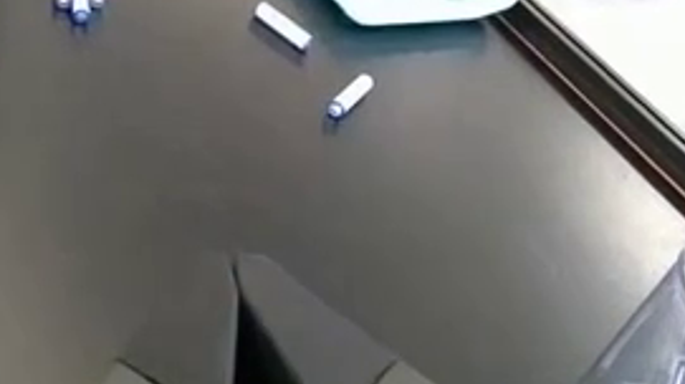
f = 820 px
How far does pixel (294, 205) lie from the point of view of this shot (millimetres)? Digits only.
427

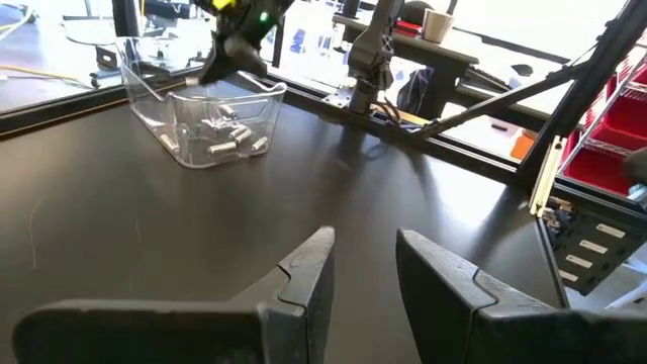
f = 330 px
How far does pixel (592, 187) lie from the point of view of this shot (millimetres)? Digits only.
645

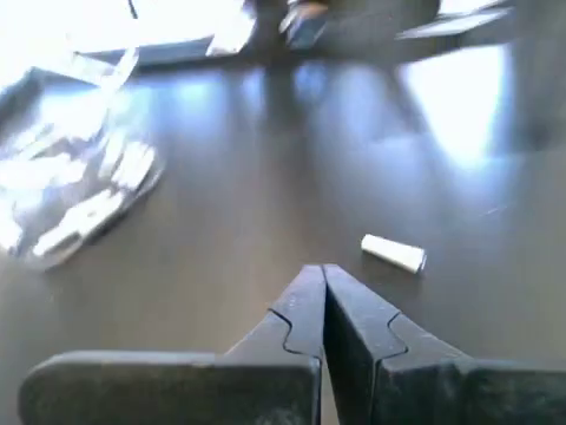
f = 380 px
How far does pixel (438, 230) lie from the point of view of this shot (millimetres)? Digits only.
280

